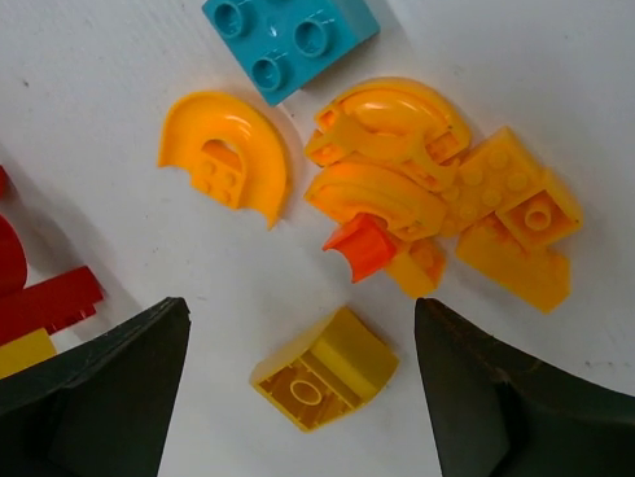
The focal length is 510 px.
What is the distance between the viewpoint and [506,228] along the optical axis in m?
0.143

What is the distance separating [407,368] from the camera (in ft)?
0.647

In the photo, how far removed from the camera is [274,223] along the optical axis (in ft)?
0.572

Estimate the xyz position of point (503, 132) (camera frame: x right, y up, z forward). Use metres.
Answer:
(0.049, 0.028, 0.133)

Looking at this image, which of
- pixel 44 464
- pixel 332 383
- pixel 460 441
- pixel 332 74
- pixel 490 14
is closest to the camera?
pixel 44 464

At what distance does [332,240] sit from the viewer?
0.158 metres

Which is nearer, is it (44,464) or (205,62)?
(44,464)

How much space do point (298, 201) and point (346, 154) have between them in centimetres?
3.7

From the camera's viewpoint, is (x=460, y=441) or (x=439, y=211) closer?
(x=460, y=441)

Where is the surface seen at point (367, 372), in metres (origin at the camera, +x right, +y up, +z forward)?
(0.018, -0.048, 0.182)

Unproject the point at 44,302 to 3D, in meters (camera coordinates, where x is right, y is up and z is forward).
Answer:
(-0.122, -0.029, 0.225)

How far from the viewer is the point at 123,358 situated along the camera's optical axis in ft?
0.343

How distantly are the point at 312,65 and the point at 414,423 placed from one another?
0.153 metres

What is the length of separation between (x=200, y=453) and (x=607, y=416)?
282mm

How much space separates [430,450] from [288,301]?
3.61 inches

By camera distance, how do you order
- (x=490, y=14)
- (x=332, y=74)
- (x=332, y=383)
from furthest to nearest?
(x=332, y=383) > (x=332, y=74) > (x=490, y=14)

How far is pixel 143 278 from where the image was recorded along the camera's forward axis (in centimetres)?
23.3

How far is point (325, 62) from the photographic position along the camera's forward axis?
0.126m

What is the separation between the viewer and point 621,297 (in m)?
0.147

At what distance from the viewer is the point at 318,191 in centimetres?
15.5

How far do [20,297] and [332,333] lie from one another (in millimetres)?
139

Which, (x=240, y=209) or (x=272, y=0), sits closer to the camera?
(x=272, y=0)

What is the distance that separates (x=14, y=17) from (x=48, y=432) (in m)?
0.167
